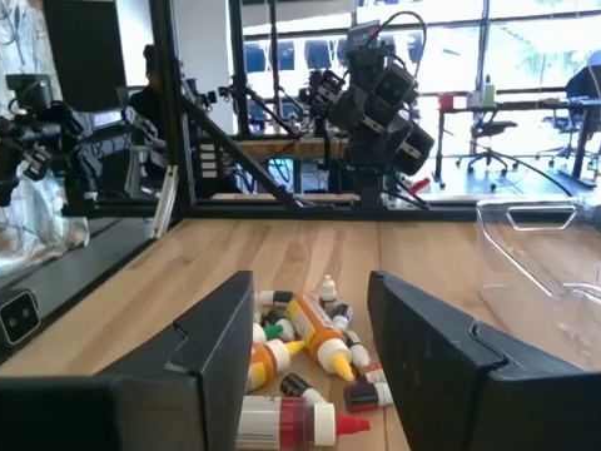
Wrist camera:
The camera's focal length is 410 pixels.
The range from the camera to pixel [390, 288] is 9.4 cm.
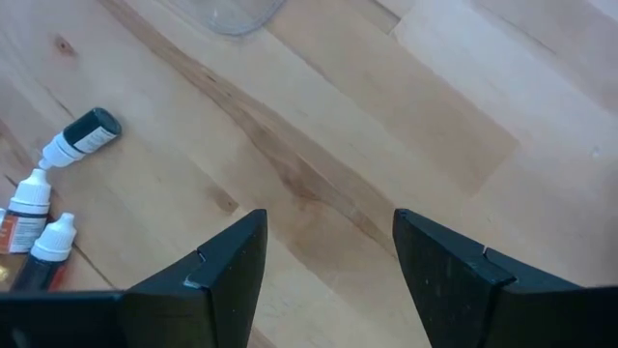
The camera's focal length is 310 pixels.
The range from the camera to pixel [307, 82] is 18.8 cm.
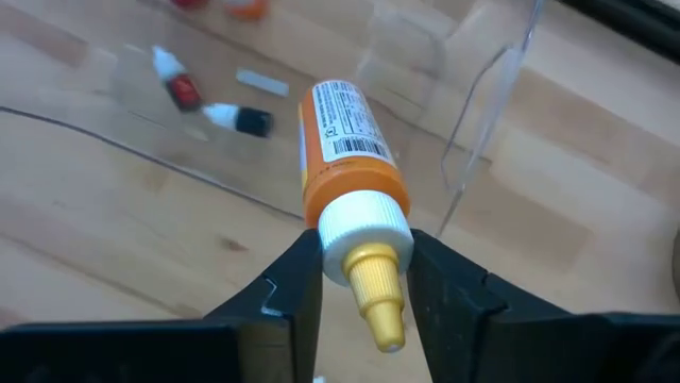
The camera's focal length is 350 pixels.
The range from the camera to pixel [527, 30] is 26.0 cm.
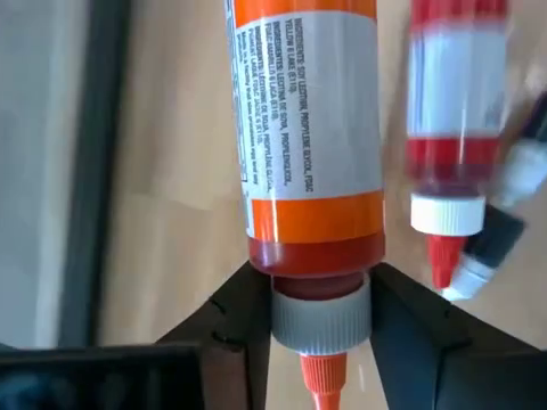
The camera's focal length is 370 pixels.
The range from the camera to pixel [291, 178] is 7.7 cm.
